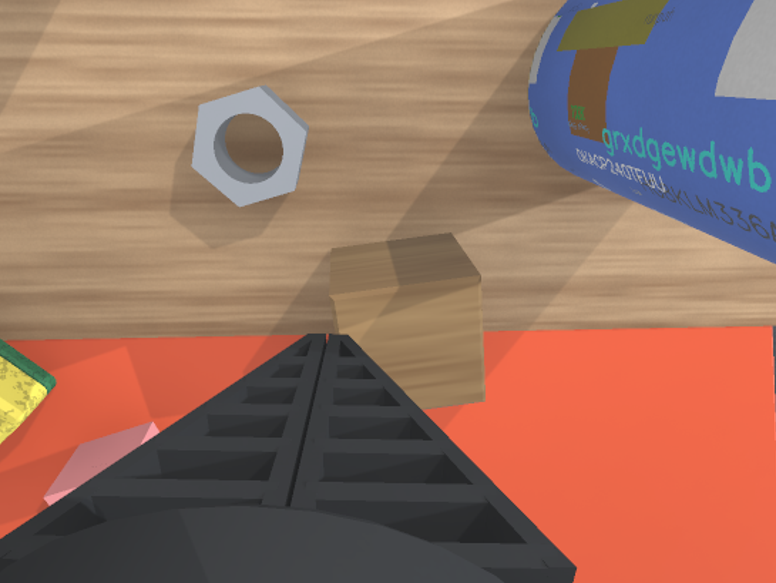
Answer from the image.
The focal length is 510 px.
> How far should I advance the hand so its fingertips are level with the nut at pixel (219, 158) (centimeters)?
5.2 cm
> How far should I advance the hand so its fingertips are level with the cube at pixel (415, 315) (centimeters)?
2.3 cm
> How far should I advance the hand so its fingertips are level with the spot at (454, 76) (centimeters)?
7.1 cm
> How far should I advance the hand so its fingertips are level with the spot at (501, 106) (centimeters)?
7.1 cm
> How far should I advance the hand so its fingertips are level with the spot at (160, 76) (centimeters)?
6.5 cm
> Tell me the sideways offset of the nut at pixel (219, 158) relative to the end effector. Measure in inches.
Left by 1.5 in
